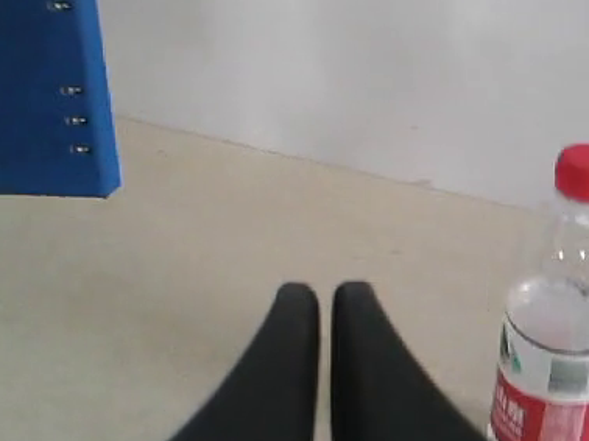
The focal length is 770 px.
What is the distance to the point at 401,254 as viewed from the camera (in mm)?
691

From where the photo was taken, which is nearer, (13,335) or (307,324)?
(307,324)

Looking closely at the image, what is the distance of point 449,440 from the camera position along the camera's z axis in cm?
7.7

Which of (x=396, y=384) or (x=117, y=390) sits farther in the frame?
(x=117, y=390)

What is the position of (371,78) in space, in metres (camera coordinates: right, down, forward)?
(0.076, -0.140, 0.750)

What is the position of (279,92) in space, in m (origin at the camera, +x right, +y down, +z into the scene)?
(-0.016, -0.136, 0.812)

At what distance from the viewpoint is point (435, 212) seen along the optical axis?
750mm

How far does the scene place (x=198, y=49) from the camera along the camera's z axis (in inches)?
32.84

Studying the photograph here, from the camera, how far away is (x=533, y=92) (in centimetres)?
67.8

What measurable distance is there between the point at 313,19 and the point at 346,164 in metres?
0.161

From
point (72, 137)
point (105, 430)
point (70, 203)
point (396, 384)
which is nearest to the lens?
point (396, 384)

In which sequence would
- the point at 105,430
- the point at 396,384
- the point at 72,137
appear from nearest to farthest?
the point at 396,384, the point at 72,137, the point at 105,430

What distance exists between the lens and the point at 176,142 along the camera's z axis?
89.6cm

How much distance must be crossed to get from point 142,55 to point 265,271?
0.342 meters

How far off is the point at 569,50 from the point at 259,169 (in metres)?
0.349

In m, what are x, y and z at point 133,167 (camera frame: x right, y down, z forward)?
(-0.175, -0.058, 0.848)

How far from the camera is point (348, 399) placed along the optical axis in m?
0.091

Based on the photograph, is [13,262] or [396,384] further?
[13,262]

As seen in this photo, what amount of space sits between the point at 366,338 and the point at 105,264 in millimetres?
624

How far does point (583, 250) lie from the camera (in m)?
0.388

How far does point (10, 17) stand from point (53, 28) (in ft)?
0.081

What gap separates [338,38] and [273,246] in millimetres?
216

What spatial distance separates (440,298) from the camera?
25.14 inches
